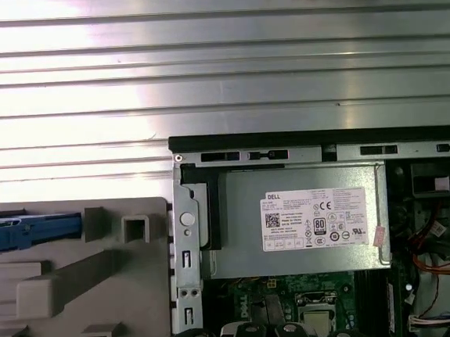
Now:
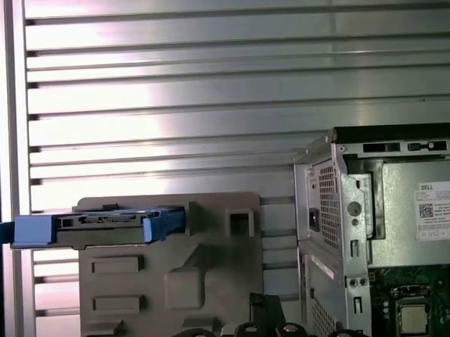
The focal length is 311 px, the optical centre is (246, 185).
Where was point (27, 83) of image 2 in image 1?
out of view
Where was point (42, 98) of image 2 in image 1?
out of view
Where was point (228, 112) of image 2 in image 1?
[137, 118]
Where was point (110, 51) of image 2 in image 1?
[19, 56]
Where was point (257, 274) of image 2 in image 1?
[162, 279]
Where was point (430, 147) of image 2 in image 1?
[271, 156]
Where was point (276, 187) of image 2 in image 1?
hidden
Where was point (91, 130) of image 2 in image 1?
[0, 136]
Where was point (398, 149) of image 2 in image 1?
[238, 158]
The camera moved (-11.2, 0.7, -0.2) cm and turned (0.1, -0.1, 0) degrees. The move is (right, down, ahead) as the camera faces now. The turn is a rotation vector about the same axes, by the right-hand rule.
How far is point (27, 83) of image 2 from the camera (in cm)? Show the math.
Same point in image 1: out of view, so can't triangulate
Depth ~ 37.9 cm
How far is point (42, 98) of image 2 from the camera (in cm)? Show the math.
Same point in image 1: out of view, so can't triangulate
Depth ~ 37.9 cm
